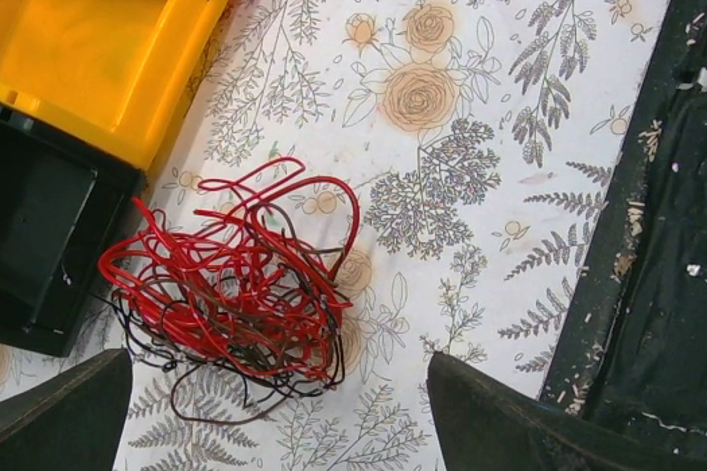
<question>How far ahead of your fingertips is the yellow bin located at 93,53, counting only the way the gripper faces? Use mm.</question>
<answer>approx. 272 millimeters</answer>
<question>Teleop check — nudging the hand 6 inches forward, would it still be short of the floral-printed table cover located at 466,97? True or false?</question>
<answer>true</answer>
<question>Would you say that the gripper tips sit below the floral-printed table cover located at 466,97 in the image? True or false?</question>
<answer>true</answer>
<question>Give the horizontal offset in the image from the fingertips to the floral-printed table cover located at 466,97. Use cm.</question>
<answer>right by 10.1 centimeters</answer>
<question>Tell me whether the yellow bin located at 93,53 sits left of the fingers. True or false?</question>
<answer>true</answer>
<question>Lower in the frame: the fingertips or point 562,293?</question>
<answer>the fingertips</answer>
